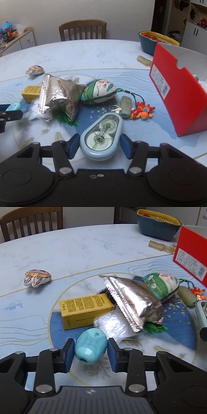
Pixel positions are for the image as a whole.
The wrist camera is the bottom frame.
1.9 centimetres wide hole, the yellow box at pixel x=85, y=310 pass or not no
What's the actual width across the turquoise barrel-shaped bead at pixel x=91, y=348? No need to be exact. 3 centimetres
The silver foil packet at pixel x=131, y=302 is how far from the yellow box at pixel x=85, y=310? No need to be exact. 6 centimetres
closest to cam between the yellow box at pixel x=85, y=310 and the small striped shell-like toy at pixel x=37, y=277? the yellow box
